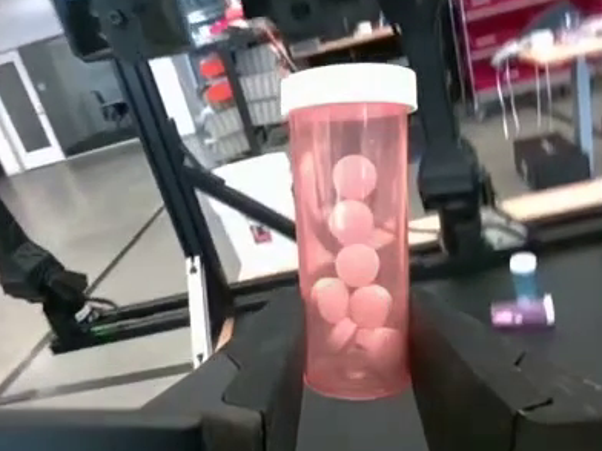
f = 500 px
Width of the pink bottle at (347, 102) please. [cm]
2.2 centimetres wide.
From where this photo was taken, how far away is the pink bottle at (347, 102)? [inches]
Roughly 3.7 inches.
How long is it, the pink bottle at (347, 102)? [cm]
Approximately 6.5 centimetres.
